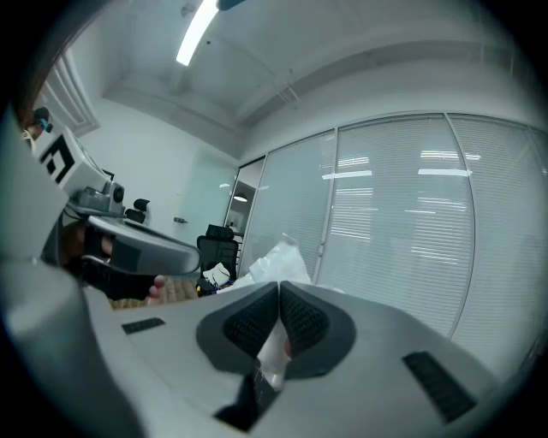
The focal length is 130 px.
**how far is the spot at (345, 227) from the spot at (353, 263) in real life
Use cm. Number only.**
26.6

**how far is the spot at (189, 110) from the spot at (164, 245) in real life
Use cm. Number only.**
309.0

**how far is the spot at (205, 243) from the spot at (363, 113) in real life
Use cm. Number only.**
215.6

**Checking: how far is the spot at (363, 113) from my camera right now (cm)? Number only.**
94.0

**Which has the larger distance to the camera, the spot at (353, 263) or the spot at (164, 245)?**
spot at (353, 263)

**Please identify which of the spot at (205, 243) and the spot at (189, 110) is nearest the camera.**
spot at (205, 243)

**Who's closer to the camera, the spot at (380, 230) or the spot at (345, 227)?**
spot at (380, 230)

